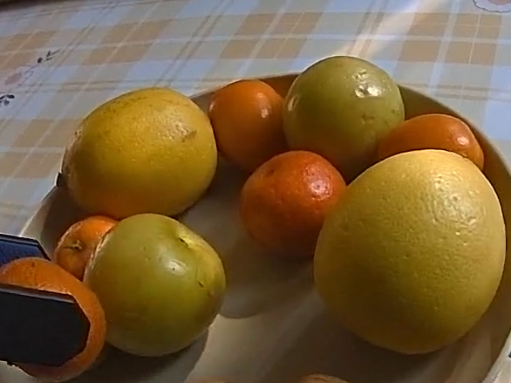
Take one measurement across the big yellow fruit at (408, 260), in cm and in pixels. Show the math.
Actual span: about 6.1 cm
Endpoints: (386, 349), (436, 149)
Span in pixels = sqrt((436 - 386)^2 + (349 - 149)^2) = 206 px
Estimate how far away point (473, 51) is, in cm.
29.5
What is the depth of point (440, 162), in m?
0.18
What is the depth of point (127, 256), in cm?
20.2
